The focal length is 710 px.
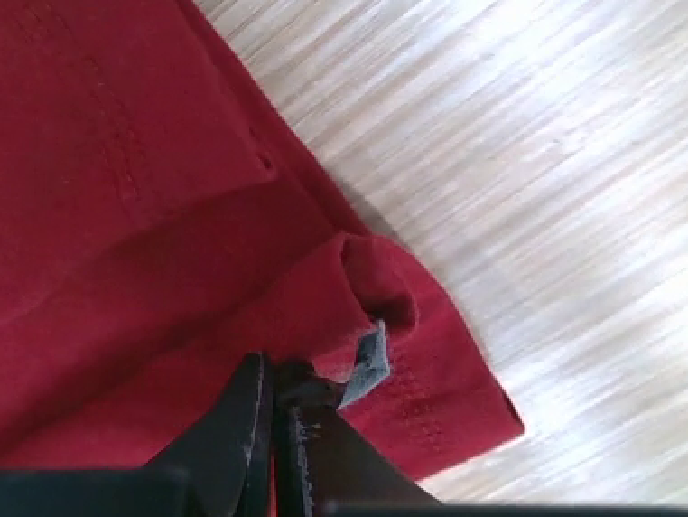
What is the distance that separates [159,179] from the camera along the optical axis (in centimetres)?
14.2

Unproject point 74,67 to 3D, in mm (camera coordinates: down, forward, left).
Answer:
(-36, 131, 51)

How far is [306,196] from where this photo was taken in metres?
0.152

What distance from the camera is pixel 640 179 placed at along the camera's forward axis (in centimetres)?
16.7

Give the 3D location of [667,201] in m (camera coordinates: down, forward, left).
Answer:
(-0.013, 0.171, -0.075)

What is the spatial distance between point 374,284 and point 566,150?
0.168 feet

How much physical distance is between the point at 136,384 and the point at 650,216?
0.425 feet

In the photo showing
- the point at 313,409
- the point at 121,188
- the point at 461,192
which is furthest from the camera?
the point at 461,192

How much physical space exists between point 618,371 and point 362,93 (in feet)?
0.363

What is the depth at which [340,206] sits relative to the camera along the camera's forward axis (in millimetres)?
156

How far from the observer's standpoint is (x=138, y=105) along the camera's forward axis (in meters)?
0.135

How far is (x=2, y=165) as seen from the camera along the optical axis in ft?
0.450

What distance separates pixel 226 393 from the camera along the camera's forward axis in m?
0.115

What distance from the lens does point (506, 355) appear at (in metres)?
0.191

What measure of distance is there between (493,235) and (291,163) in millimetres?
52

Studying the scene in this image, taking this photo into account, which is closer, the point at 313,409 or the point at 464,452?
the point at 313,409

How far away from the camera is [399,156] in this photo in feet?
0.508

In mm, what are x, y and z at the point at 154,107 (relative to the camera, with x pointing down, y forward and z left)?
(-29, 135, 37)

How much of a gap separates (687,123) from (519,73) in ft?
0.137

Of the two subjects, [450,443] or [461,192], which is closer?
[461,192]

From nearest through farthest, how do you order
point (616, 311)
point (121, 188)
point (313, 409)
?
1. point (313, 409)
2. point (121, 188)
3. point (616, 311)

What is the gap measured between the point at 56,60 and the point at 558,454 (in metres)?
0.175

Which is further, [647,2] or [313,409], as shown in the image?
[647,2]
